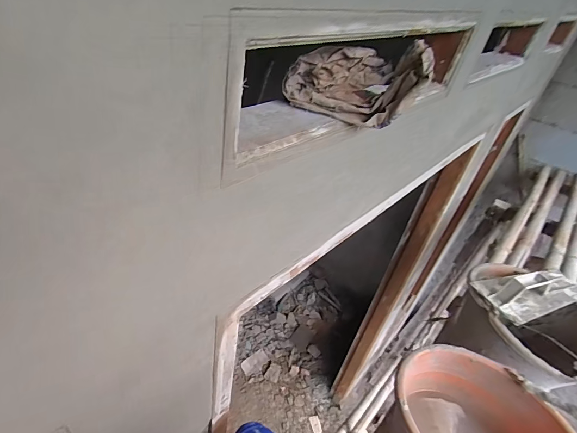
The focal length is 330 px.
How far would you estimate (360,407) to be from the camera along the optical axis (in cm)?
152.2

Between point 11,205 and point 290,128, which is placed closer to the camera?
point 11,205

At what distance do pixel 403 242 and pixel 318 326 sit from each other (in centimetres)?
148.7

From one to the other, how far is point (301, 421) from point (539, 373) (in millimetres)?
1960

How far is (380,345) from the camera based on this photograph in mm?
2449

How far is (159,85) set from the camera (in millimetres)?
220

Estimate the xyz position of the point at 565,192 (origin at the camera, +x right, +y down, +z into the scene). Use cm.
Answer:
(134.5, -11.7, 179.4)

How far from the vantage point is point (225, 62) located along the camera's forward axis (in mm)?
255

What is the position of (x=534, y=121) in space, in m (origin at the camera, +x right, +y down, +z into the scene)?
(1.404, -0.550, 2.091)

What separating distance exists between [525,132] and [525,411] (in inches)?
78.87

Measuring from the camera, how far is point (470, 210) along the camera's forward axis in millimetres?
2171

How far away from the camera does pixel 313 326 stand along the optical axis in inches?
111.24

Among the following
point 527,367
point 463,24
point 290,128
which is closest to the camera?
point 290,128

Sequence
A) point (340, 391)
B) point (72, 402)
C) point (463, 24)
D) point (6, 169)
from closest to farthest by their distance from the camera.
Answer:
point (6, 169), point (72, 402), point (463, 24), point (340, 391)

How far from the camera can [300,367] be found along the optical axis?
2.51 meters

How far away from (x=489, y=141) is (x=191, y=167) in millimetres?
1405

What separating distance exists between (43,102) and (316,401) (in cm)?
259.5

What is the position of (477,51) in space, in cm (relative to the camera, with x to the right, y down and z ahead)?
(38.5, -34.0, 73.3)

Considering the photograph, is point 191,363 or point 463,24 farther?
point 463,24

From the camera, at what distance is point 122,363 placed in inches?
13.35

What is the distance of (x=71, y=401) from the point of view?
30.5 centimetres

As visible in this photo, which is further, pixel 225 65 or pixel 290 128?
pixel 290 128

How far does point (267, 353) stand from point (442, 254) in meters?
1.45
